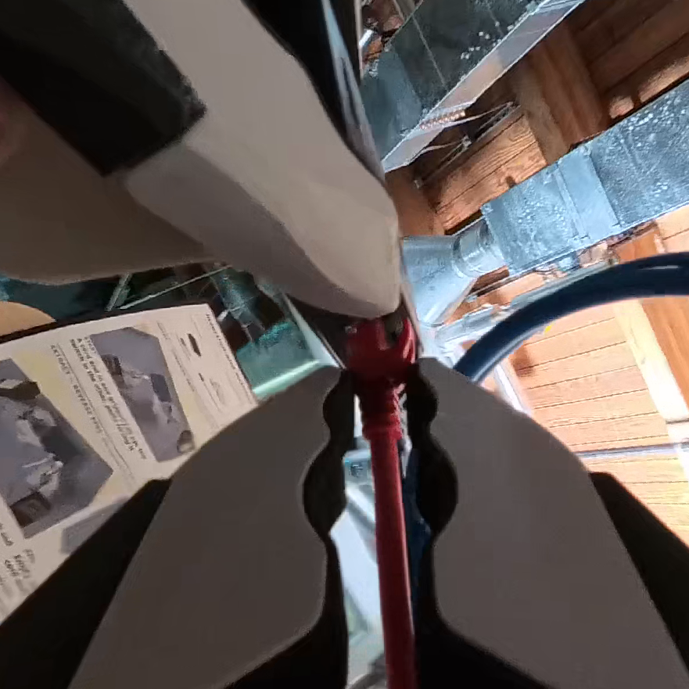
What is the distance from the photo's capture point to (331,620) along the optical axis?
7.1 centimetres

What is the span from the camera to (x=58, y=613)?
7.4 centimetres

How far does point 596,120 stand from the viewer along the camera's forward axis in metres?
2.56

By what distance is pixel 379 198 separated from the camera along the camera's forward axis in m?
0.10

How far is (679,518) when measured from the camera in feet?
10.07

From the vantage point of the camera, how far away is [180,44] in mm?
69

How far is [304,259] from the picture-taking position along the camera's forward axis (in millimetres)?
91

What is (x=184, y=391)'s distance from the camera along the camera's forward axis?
615mm
